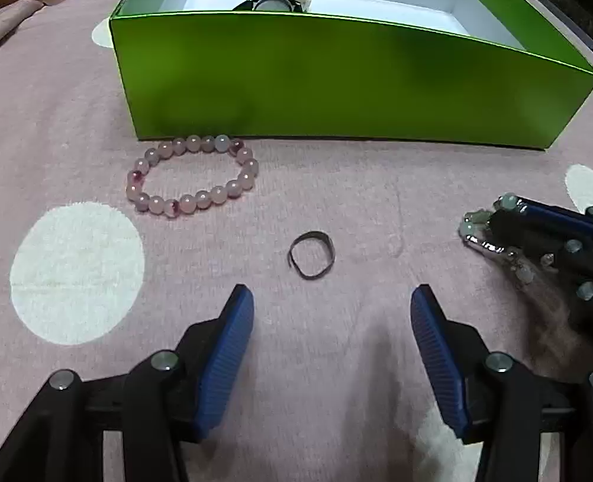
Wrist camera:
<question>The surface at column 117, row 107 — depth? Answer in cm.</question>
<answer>18.9 cm</answer>
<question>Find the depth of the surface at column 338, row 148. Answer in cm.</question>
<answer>19.1 cm</answer>
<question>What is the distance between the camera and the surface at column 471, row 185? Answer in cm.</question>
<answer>19.0 cm</answer>
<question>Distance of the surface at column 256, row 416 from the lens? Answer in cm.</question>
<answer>12.4 cm</answer>
